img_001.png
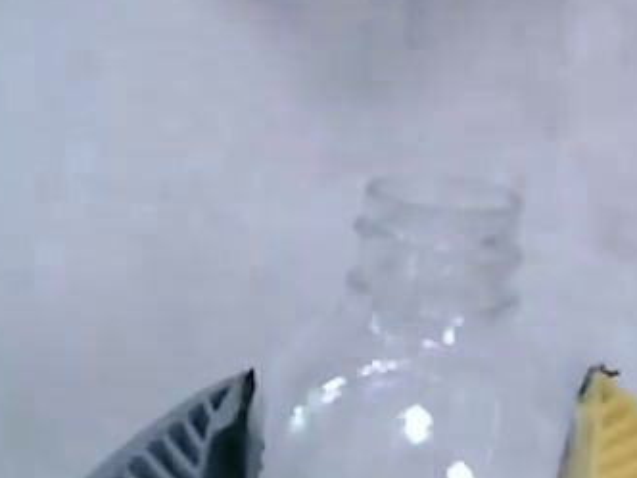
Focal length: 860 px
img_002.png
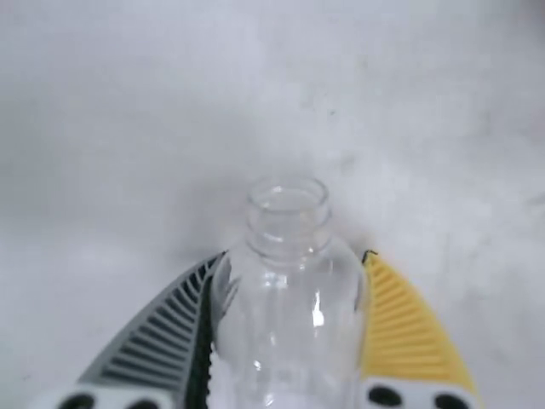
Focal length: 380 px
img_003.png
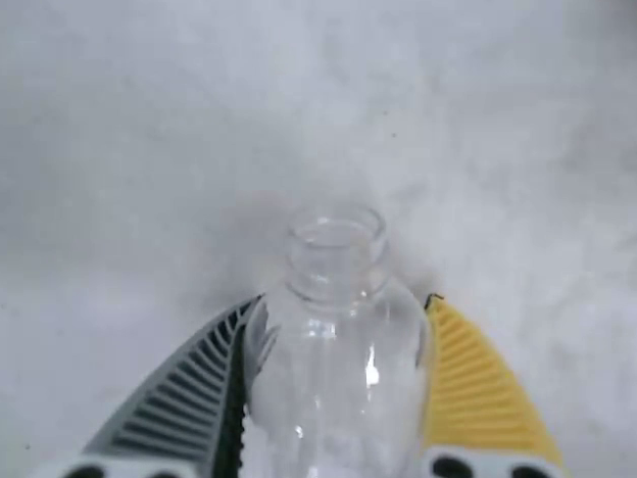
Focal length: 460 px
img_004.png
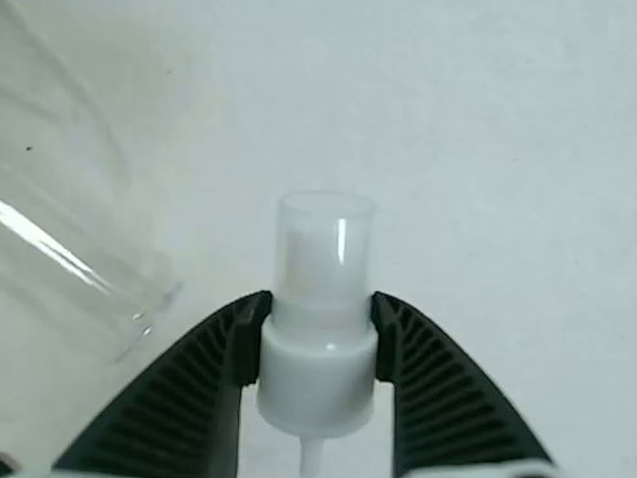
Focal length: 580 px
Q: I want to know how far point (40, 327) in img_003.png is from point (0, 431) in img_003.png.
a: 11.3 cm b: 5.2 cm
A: b
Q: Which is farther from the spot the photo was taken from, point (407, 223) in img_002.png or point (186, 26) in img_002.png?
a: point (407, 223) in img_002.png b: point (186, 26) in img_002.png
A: a
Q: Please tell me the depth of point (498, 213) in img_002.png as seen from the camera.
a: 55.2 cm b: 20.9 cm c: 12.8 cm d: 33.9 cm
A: c
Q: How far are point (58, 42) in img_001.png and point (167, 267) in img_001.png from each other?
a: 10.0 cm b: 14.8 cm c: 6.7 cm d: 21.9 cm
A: c
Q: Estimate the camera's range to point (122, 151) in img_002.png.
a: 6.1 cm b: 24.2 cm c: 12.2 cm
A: c
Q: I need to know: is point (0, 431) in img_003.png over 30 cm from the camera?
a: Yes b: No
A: b
